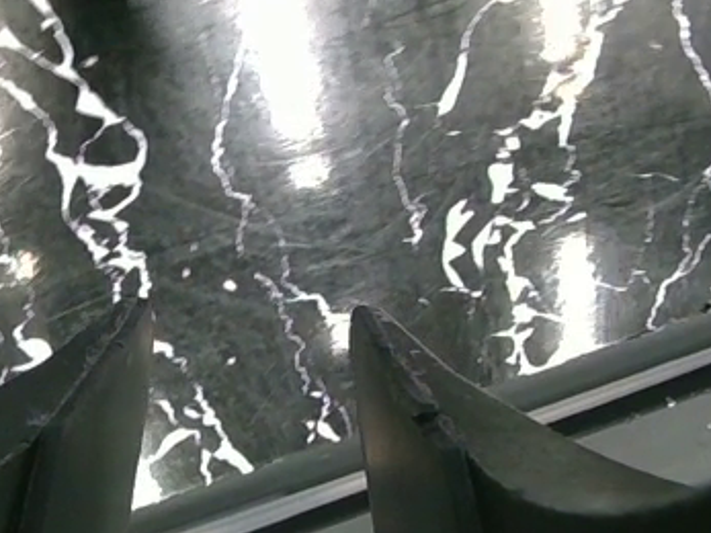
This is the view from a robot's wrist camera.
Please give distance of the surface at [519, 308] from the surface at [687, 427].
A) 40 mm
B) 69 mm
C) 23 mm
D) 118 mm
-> D)
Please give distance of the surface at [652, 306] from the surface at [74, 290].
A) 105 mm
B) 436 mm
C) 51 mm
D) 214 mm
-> D)
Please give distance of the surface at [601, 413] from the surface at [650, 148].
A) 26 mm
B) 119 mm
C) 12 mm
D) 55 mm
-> B)
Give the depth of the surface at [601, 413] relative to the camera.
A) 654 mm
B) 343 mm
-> B)
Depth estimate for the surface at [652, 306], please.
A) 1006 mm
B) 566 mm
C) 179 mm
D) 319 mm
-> D)
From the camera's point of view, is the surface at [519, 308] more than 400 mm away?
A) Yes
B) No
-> B)
